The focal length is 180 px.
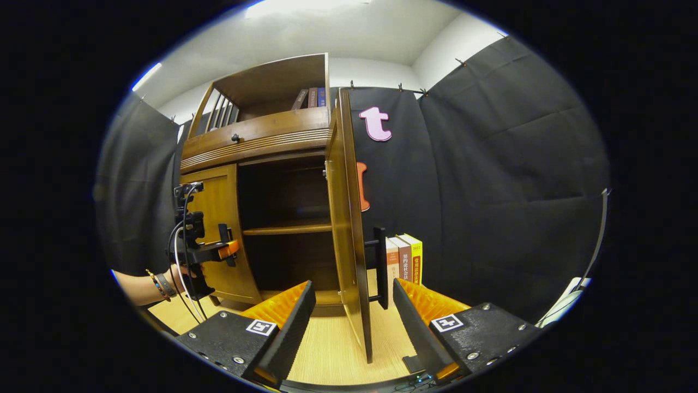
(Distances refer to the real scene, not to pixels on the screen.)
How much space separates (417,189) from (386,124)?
535 mm

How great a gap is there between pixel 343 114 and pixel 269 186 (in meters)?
0.713

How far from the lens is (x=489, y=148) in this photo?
66.7 cm

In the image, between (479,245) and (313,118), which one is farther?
(479,245)

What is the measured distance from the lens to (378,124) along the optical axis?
104.9 cm

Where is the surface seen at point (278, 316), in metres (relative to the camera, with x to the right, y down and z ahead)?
(-0.048, 0.087, 0.085)

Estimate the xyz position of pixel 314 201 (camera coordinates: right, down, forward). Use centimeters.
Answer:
(-16.6, 0.1, 79.4)

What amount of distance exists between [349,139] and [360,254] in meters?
0.137

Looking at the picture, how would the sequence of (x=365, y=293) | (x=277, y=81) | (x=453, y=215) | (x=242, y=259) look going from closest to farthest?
(x=365, y=293) → (x=242, y=259) → (x=277, y=81) → (x=453, y=215)

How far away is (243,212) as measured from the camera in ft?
1.585

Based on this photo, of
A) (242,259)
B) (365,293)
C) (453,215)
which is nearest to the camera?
(365,293)

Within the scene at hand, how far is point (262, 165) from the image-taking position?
19.50 inches

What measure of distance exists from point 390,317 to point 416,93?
5.463 feet

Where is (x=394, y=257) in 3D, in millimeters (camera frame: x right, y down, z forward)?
(141, 207, 519)

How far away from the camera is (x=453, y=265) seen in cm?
91.6

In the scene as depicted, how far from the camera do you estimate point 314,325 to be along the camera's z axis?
0.434 meters

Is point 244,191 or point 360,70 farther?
point 360,70

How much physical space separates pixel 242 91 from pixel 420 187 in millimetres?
1281

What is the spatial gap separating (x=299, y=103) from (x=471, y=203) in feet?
3.581

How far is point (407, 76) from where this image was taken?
1.167 meters

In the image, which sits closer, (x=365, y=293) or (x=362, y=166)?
(x=365, y=293)

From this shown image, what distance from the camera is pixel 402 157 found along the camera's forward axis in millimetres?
1046

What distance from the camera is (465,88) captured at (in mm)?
685
